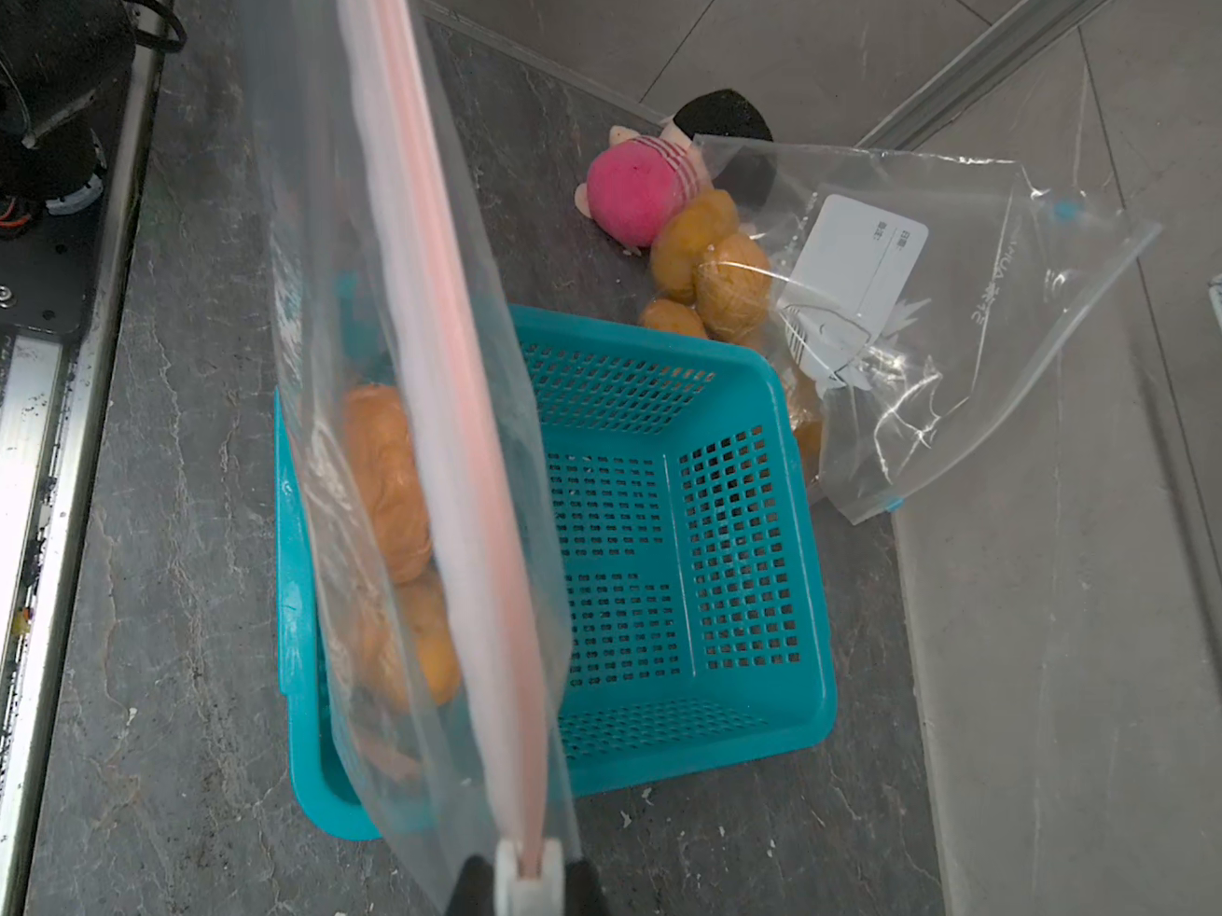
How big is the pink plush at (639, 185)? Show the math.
Actual size ≈ 7.9 cm
Opposite edges: (603, 152), (672, 216)
Size in the image = √((672 − 603)² + (216 − 152)²) = 94 px
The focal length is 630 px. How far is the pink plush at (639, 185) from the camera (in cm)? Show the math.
Distance from the camera = focal length × actual size ÷ size in the image = 630 × 7.9 ÷ 94 = 52.9 cm
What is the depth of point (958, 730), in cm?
61.2
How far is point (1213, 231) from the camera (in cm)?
48.7
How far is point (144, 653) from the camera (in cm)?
34.3
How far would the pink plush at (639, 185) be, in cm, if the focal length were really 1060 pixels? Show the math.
Distance from the camera = focal length × actual size ÷ size in the image = 1060 × 7.9 ÷ 94 = 89.1 cm
